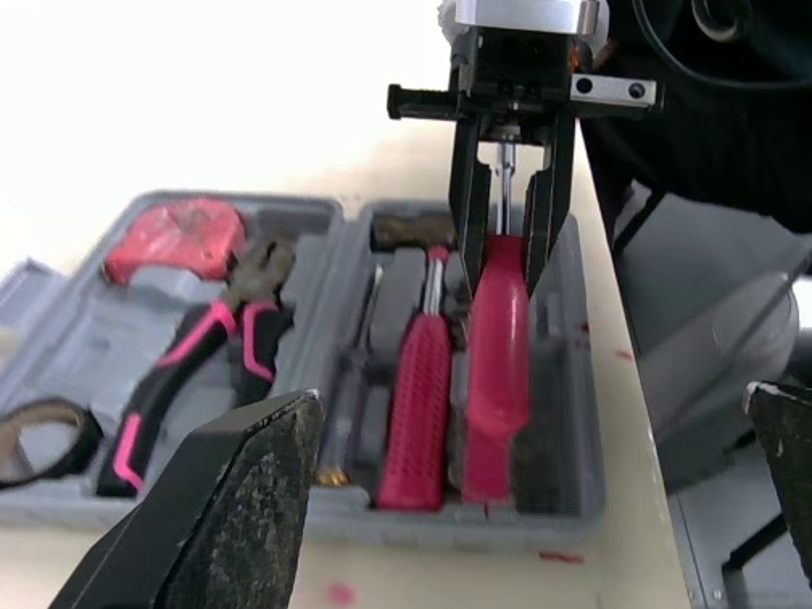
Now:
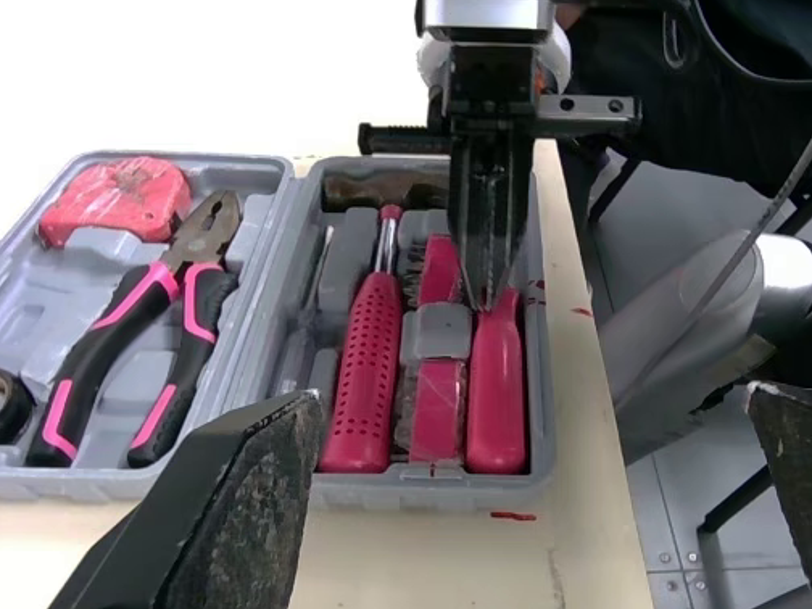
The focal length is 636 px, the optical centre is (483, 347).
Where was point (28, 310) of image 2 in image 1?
[94, 345]
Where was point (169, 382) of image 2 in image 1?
hidden
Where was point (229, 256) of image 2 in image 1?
[284, 296]
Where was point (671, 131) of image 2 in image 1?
[698, 168]
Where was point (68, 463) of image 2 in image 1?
[134, 494]
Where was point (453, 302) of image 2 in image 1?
hidden
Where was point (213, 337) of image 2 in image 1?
[271, 375]
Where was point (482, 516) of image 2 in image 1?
[532, 556]
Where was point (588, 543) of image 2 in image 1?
[635, 586]
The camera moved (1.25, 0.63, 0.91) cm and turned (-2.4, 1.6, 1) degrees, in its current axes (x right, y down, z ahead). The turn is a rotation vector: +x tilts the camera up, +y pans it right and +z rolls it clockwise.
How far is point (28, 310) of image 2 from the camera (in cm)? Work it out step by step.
Match in image 1: (94, 345)
Lens distortion: too large to triangulate
Depth: about 27.1 cm
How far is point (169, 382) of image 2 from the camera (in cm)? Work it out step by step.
Match in image 1: hidden, so can't triangulate
Depth: about 23.6 cm
